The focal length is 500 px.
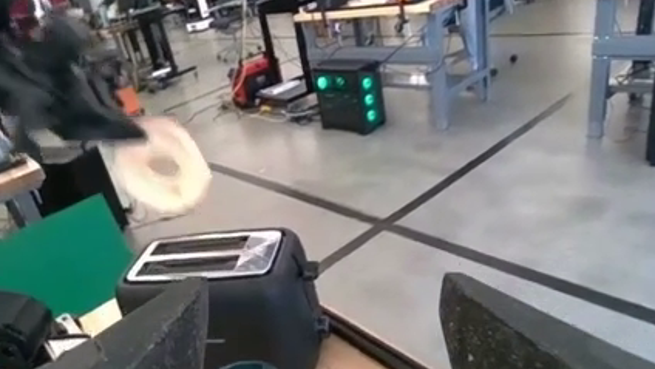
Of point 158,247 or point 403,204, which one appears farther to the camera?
point 403,204

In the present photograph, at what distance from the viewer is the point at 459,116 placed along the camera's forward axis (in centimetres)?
370.9

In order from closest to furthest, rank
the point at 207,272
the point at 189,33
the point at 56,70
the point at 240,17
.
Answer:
1. the point at 56,70
2. the point at 207,272
3. the point at 240,17
4. the point at 189,33

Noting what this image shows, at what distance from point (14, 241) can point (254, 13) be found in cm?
334.0

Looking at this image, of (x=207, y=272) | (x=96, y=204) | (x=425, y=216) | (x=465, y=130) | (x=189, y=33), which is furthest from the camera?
(x=189, y=33)

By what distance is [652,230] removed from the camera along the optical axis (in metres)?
2.209

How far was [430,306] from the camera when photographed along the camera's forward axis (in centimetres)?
199.4

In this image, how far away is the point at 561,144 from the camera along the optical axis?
3034 mm

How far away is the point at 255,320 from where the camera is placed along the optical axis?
575mm

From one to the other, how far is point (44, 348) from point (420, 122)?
3.327 m

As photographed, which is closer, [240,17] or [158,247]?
[158,247]

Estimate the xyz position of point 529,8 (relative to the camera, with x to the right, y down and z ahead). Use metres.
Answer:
(2.113, -1.854, 5.687)

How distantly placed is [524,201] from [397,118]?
1541mm

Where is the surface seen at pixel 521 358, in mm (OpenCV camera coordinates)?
(30, 27, 79)

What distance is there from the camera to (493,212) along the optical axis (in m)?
2.527

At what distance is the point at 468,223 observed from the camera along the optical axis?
247.9cm

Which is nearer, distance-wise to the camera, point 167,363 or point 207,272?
point 167,363

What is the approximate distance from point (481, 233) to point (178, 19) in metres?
4.503

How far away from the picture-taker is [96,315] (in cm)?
85.6

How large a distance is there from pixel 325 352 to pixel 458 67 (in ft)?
11.417

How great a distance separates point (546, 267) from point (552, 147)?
3.790ft

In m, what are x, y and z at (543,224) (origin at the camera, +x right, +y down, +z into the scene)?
(0.964, 0.186, 2.365)

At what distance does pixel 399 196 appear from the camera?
2.835 meters
